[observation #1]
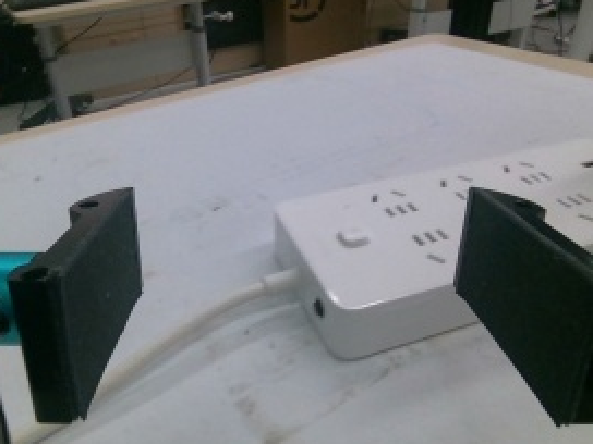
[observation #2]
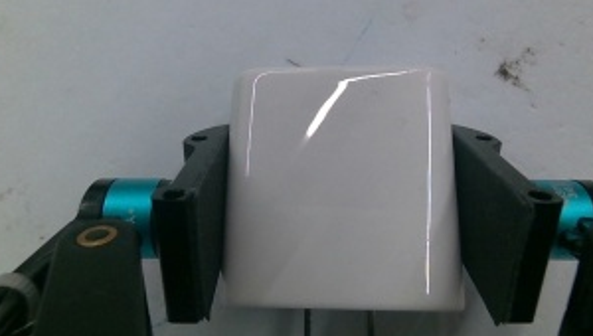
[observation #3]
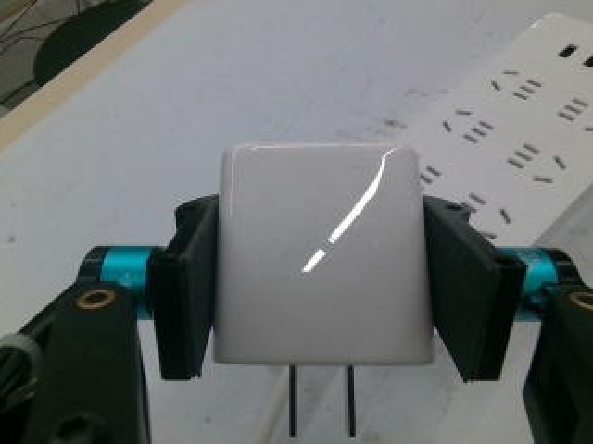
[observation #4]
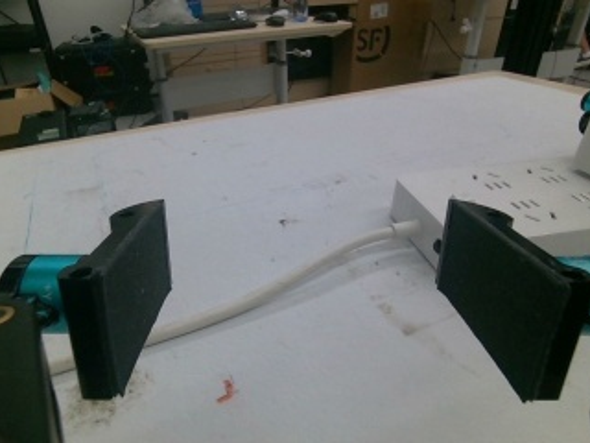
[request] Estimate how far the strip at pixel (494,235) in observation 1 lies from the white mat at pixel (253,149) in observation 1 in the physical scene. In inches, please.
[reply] 11.4 inches
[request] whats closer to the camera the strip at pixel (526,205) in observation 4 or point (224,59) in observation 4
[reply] the strip at pixel (526,205) in observation 4
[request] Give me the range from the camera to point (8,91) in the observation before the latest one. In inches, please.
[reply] 63.6 inches
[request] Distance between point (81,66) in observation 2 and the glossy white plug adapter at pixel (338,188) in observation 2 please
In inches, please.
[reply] 3.6 inches
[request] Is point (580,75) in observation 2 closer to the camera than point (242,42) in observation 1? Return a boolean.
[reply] true
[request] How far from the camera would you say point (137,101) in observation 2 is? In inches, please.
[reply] 4.8 inches
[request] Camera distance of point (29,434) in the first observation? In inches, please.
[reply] 6.6 inches
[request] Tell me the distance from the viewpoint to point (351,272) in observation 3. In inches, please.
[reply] 3.1 inches
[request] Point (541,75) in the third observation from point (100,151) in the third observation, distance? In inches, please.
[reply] 11.6 inches
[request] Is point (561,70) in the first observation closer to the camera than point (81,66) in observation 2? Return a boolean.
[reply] false
